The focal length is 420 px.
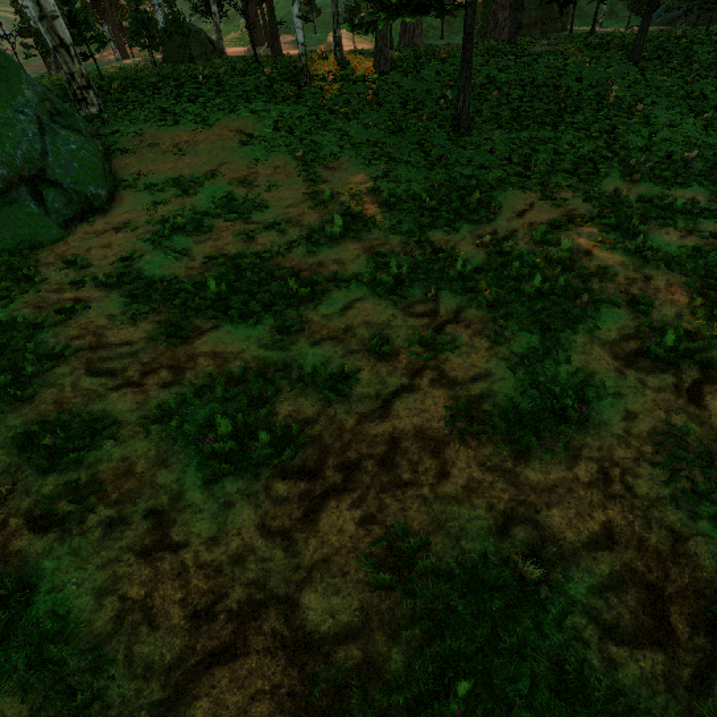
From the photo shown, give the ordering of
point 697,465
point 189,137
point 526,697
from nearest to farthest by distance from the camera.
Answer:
point 526,697 < point 697,465 < point 189,137

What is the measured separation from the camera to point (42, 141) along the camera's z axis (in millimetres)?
13337

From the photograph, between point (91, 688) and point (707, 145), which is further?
point (707, 145)

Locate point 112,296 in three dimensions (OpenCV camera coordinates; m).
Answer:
(-5.67, -1.45, 10.04)

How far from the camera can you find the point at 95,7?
126ft

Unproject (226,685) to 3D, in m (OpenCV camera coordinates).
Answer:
(-1.27, 3.16, 4.21)

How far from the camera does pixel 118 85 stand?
770 inches

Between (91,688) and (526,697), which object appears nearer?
(526,697)

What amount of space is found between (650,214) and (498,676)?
12.1m

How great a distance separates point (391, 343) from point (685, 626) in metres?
5.40

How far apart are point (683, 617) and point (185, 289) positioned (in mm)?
10316

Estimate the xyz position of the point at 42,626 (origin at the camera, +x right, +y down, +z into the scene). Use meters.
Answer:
(-3.26, 2.77, 4.58)

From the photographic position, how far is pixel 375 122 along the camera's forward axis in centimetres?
1690

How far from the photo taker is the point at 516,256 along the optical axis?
10022 millimetres

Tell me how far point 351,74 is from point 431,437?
19.3m

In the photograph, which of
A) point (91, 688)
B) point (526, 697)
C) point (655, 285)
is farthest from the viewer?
point (655, 285)

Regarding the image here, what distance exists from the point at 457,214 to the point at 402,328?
5.73 meters

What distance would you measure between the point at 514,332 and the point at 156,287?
8.23 meters

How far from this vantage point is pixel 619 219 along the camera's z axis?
36.1 ft

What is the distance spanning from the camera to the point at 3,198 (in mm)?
12787

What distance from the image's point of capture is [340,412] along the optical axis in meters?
6.82

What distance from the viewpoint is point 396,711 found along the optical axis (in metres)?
3.96

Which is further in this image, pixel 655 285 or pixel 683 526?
pixel 655 285
